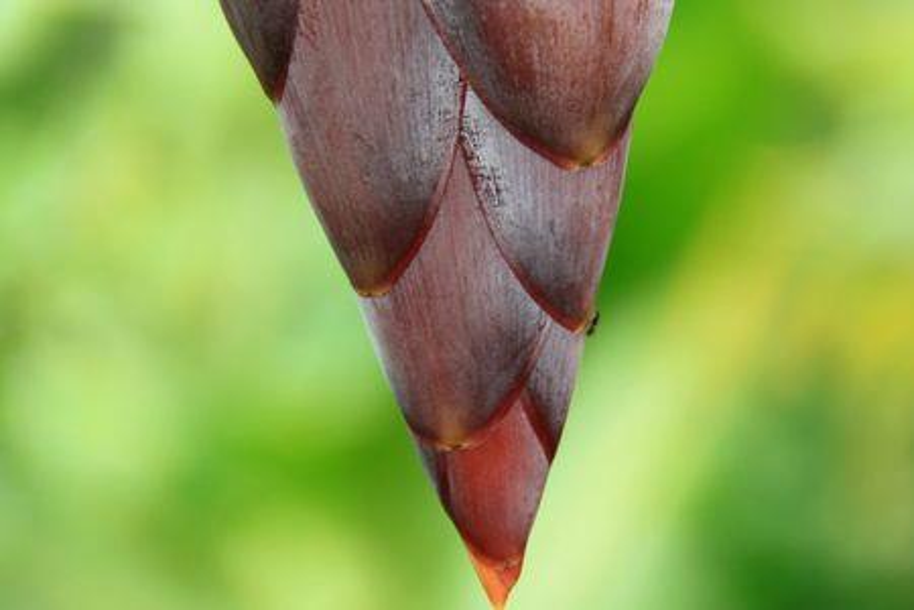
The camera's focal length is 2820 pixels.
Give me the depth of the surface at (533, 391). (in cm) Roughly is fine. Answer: 50 centimetres
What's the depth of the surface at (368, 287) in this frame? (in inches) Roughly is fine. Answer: 19 inches
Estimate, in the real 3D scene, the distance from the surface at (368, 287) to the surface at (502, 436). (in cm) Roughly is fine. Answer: 4 centimetres
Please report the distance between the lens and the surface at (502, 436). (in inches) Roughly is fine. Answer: 20 inches
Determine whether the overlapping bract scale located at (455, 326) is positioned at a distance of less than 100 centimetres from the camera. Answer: Yes
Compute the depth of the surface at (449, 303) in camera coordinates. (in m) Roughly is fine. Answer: 0.49 metres
